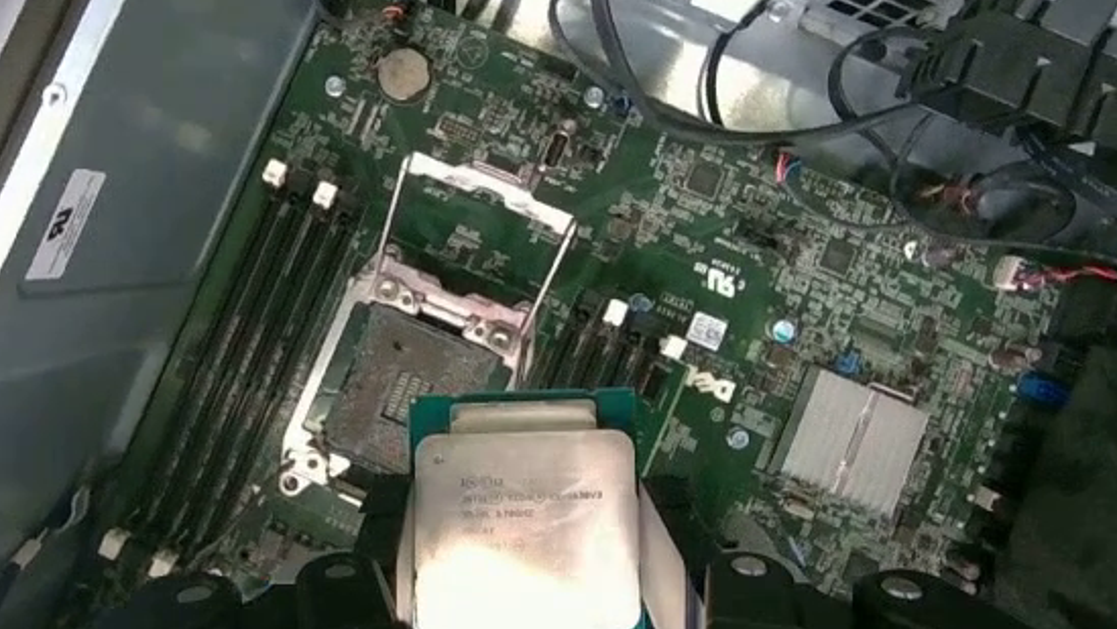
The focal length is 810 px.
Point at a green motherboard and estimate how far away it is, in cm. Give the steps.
Location: (757, 318)
Edge pixels: (219, 247), (945, 556)
Size in pixels = √((945 - 219)² + (556 - 247)²) = 789 px
Physical size ≈ 29.9 cm
Depth = focal length × physical size / size in pixels = 810 × 29.9 / 789 = 30.7 cm
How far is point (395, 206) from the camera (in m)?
0.312
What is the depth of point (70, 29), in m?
0.167
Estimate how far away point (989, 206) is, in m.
0.319
